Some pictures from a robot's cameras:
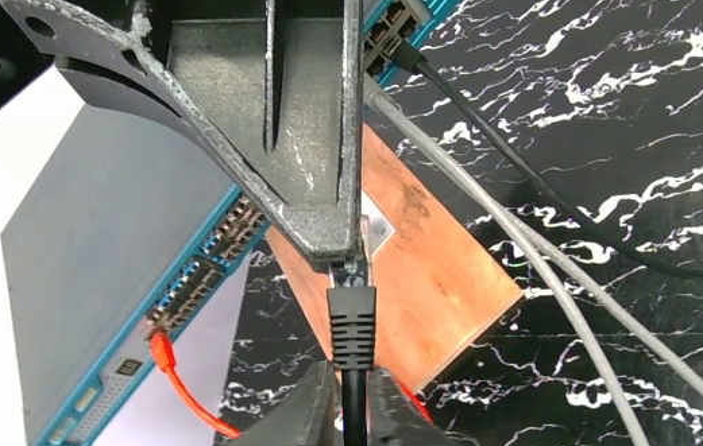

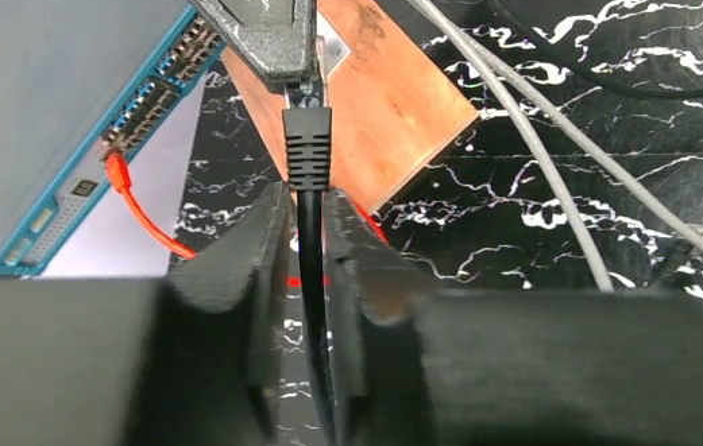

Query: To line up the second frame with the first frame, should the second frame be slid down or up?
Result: Down
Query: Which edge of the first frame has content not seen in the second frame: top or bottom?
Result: Top
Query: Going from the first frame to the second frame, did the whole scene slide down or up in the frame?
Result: Up
